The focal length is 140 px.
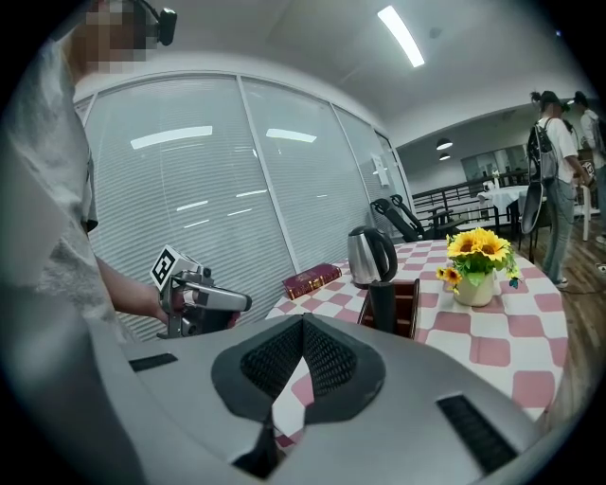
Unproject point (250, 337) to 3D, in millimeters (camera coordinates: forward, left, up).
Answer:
(67, 29, -50)

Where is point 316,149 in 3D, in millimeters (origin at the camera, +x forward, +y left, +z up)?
(1052, -110, 791)

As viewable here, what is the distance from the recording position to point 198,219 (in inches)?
22.67

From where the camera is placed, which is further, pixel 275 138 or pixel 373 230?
pixel 275 138

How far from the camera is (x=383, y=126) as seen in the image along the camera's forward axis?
7.338ft

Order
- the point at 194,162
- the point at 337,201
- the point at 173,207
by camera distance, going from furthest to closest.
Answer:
the point at 337,201 > the point at 194,162 > the point at 173,207

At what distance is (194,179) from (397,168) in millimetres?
3316

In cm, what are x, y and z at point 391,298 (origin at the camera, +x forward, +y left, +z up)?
(20.1, -14.0, -8.5)

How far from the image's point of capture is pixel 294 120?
946 mm

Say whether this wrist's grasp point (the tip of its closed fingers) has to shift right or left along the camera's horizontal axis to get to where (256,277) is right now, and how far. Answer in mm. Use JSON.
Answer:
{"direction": "left", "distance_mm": 237}

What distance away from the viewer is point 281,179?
842 mm

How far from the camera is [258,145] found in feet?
2.494

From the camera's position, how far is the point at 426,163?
2.769 meters

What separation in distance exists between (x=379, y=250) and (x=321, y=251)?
523 mm

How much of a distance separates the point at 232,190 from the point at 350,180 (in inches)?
42.28

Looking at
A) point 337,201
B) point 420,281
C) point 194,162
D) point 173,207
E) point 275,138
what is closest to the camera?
point 420,281

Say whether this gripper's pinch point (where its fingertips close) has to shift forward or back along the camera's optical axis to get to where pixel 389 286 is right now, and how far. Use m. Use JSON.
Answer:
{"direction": "forward", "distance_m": 0.094}

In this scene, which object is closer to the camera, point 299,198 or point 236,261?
point 236,261

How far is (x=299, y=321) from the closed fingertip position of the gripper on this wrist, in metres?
0.008

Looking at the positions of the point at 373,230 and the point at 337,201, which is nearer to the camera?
the point at 373,230

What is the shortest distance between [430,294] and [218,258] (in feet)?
2.696

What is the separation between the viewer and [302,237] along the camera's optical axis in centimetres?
89.3

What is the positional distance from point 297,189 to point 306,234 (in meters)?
0.299

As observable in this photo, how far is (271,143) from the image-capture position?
0.816 meters

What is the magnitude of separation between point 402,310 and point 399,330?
4.7 centimetres

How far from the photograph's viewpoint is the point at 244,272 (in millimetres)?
683

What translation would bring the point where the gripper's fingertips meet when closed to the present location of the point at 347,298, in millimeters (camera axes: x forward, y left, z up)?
(377, -166, -138)
